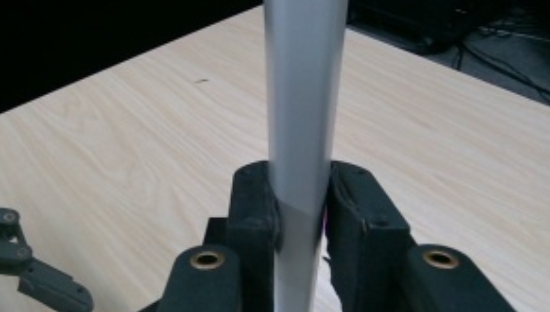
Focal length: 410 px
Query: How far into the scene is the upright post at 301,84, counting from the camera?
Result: about 69 mm
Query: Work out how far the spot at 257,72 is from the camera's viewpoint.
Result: about 482 mm
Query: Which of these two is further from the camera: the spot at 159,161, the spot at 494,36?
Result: the spot at 494,36
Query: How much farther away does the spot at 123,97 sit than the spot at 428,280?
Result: about 392 mm
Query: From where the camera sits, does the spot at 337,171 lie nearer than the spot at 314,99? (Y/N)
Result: N
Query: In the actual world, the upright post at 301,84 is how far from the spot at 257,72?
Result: about 423 mm
